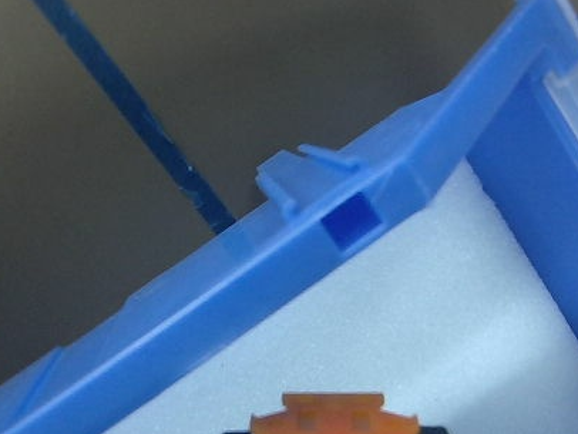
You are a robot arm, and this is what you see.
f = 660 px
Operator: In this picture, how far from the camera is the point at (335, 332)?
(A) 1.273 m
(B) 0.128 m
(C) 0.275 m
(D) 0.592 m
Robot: (C)
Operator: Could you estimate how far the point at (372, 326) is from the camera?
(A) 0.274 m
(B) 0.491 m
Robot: (A)
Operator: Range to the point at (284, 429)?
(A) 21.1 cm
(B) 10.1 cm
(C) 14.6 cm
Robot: (C)
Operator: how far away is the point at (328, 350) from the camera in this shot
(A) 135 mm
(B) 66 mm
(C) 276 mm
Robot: (C)
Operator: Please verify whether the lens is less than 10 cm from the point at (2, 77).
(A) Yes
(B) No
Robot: (B)
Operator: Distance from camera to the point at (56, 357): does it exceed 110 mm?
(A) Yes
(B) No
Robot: (A)
